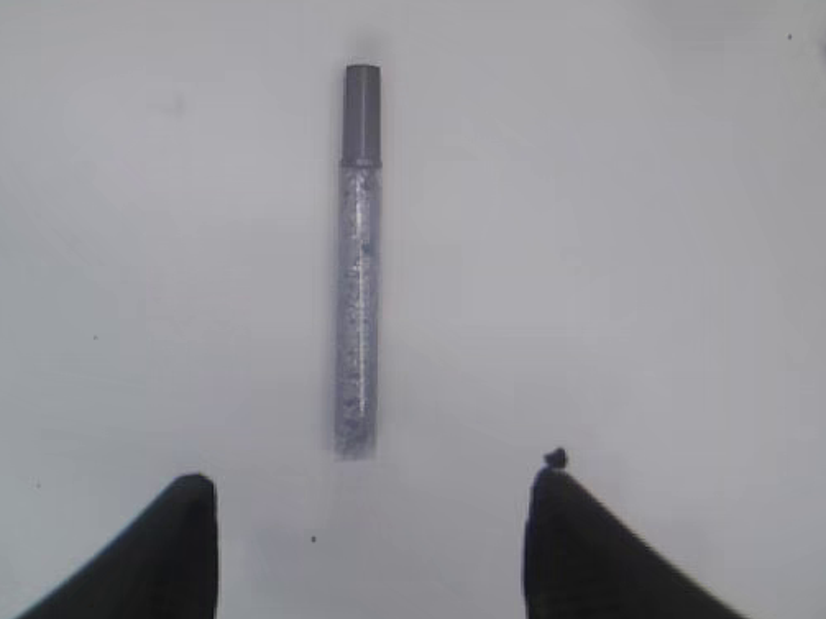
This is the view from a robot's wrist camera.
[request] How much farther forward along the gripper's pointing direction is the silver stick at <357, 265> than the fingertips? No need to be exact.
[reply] 15 cm.
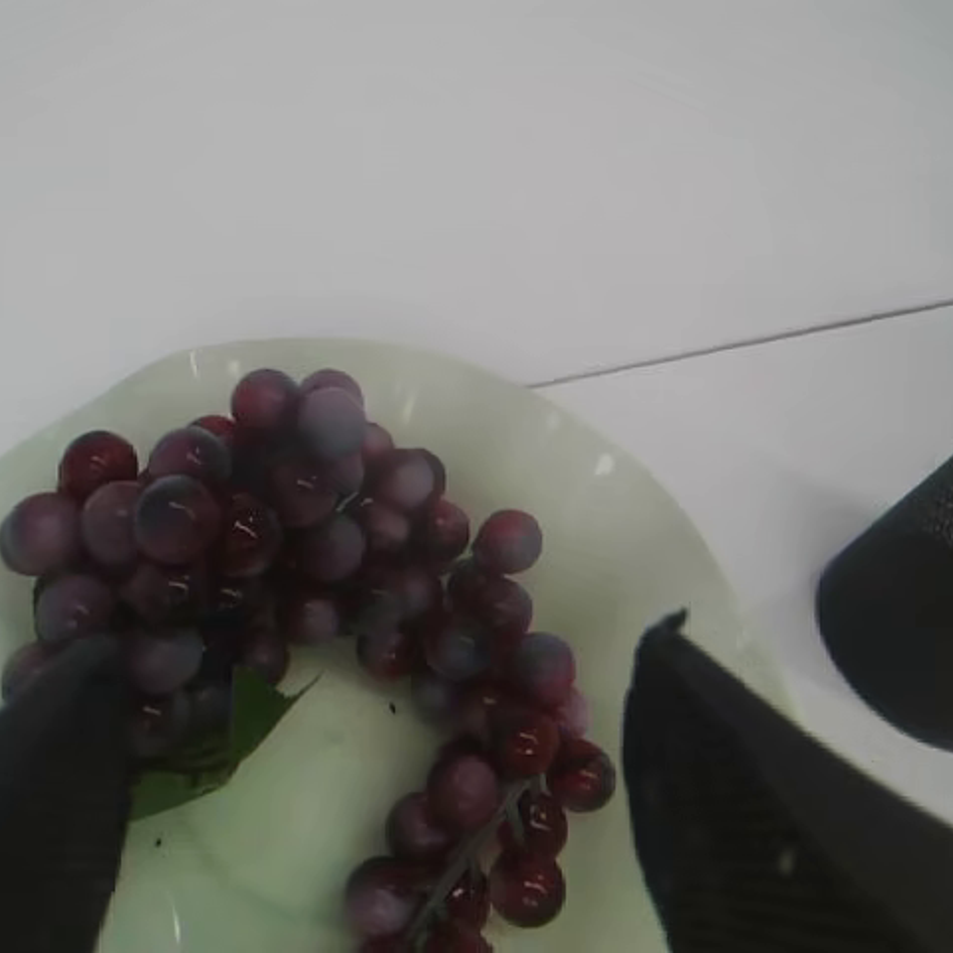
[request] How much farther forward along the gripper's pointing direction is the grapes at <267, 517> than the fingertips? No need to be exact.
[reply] 10 cm.
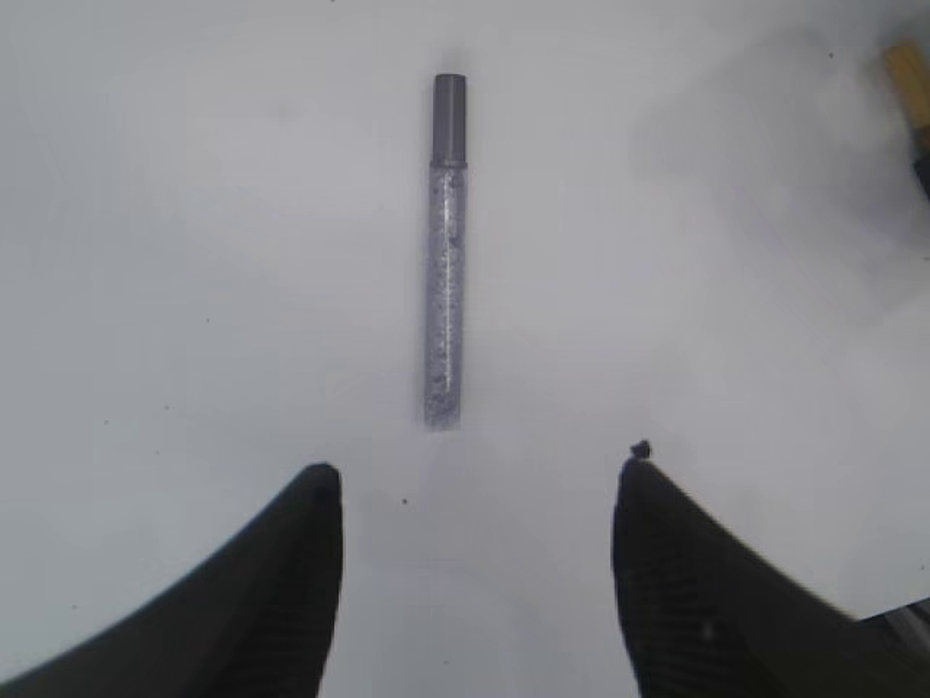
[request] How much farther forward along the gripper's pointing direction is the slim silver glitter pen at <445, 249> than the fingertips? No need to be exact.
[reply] 15 cm.
